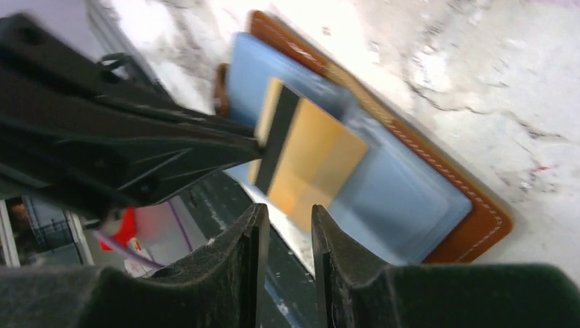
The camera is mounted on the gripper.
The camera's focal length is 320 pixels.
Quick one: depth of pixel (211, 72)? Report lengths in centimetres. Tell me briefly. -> The depth of pixel (211, 72) is 25.1 centimetres.
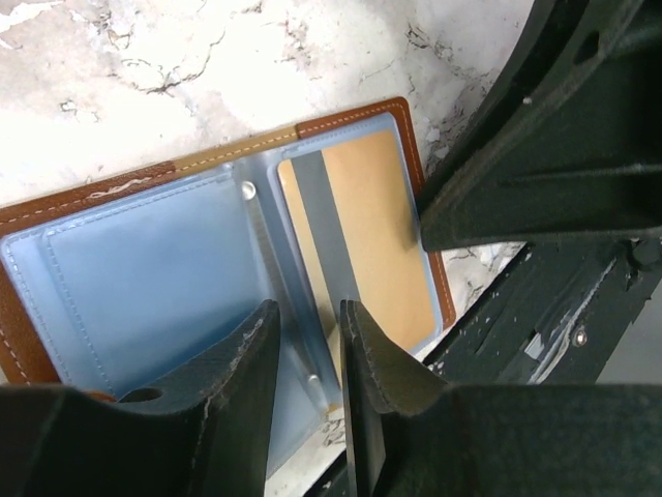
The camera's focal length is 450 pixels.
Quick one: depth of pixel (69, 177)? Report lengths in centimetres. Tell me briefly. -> The depth of pixel (69, 177) is 11.8 centimetres.
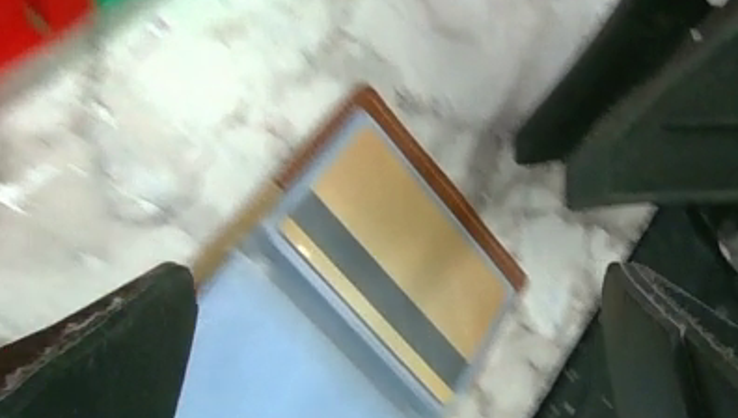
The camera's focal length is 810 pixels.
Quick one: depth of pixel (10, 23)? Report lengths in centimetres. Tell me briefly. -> The depth of pixel (10, 23) is 18.9 centimetres.
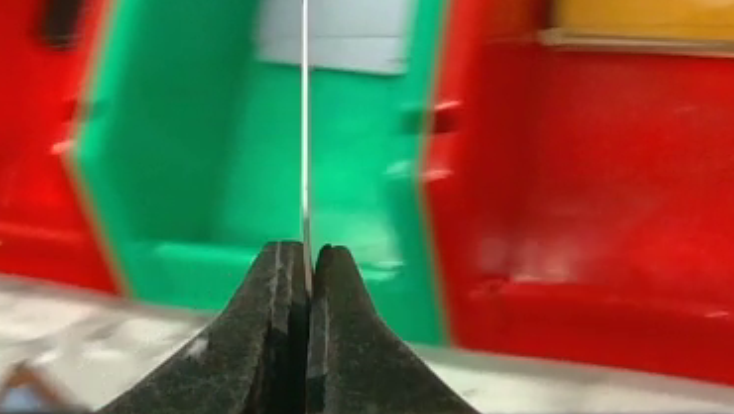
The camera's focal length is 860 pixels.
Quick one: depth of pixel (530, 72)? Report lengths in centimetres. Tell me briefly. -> The depth of pixel (530, 72) is 29.0 centimetres.
